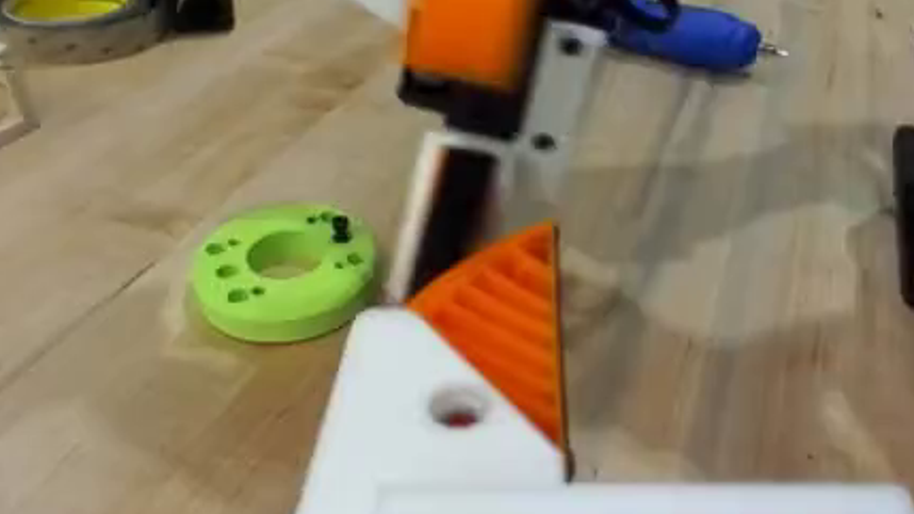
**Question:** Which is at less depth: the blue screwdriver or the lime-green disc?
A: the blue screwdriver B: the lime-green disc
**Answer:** B

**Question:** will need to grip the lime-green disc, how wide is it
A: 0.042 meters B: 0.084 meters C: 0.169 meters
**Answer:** B

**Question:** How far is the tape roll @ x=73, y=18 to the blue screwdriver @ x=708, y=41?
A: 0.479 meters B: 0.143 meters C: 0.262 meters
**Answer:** A

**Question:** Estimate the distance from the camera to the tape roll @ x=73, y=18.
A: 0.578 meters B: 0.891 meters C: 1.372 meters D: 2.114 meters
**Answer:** A

